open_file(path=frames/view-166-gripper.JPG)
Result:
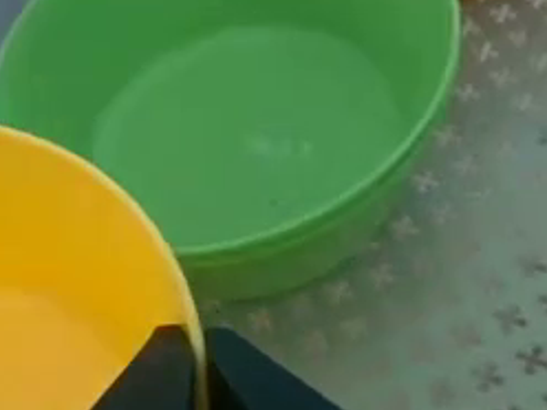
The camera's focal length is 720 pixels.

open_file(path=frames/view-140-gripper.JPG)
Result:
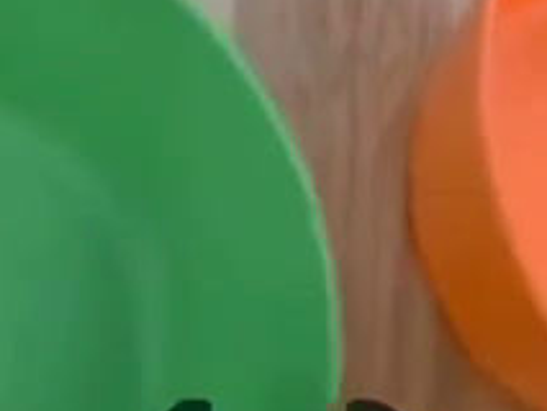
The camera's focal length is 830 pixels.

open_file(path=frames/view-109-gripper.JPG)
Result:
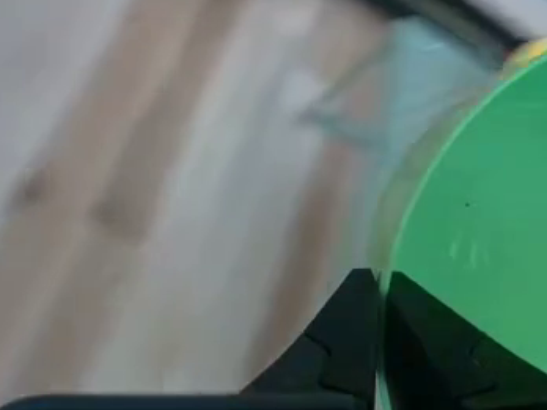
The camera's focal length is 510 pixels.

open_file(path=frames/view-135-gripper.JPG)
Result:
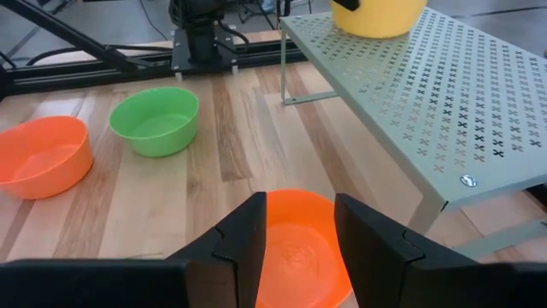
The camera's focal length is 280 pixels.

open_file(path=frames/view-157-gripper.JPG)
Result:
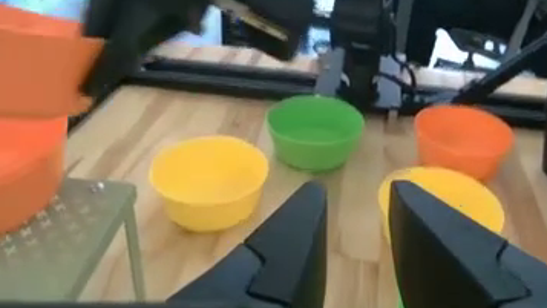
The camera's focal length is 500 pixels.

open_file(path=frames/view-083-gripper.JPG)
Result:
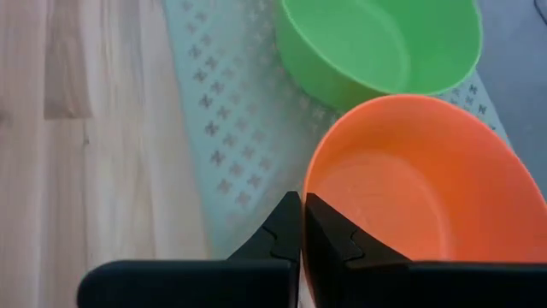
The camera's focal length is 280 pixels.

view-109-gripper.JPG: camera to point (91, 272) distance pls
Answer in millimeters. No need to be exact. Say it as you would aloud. Three hundred thirty millimetres
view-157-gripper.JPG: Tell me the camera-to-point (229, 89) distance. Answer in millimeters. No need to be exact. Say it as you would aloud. Seven hundred sixty-two millimetres
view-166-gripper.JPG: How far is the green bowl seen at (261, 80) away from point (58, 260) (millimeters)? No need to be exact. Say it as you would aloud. One hundred four millimetres
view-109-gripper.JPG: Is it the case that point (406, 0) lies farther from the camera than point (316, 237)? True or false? True
